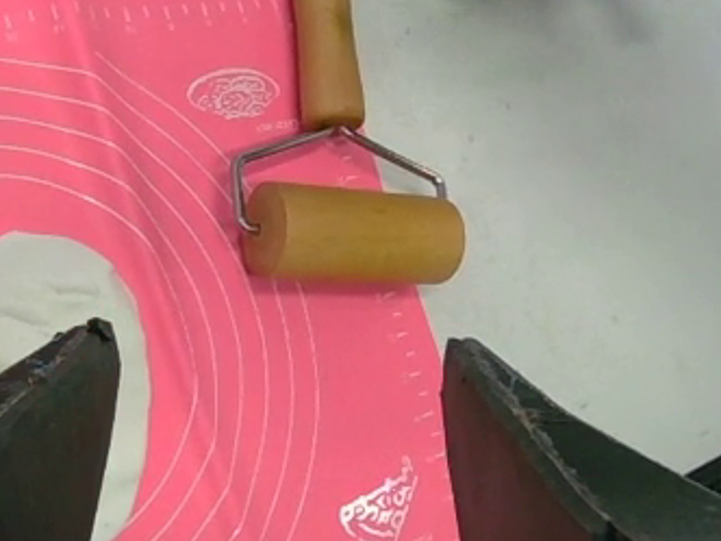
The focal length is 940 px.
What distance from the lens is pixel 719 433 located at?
0.559 m

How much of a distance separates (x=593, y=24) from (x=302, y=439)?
0.329 m

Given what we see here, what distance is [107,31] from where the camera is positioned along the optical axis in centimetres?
38.9

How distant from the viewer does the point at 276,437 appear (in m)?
0.394

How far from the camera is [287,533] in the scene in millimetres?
388

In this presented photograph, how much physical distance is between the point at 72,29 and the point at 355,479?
0.224 m

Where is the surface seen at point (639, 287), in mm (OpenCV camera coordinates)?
(159, 10, 548)

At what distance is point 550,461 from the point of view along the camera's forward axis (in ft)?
0.306

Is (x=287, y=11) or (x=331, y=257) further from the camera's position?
(x=287, y=11)

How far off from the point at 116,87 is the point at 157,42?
1.28 inches

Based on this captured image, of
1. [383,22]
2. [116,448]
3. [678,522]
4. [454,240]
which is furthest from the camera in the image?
[383,22]

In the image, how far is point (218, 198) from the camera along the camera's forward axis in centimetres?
40.4

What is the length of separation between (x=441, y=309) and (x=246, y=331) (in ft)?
0.358

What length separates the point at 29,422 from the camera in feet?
0.343

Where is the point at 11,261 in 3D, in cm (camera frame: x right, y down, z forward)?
(-13.1, -0.3, 34.5)

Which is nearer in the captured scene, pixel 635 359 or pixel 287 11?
pixel 287 11

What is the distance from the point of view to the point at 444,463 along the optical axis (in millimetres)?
441

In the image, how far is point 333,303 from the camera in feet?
1.396

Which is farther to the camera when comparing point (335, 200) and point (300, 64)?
point (300, 64)

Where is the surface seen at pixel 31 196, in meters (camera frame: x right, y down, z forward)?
(-0.127, -0.029, 0.356)

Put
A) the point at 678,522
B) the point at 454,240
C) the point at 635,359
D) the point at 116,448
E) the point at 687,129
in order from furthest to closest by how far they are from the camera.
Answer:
the point at 687,129, the point at 635,359, the point at 454,240, the point at 116,448, the point at 678,522

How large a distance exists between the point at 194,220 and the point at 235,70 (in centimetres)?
7.6

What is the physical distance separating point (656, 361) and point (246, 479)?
26.8cm
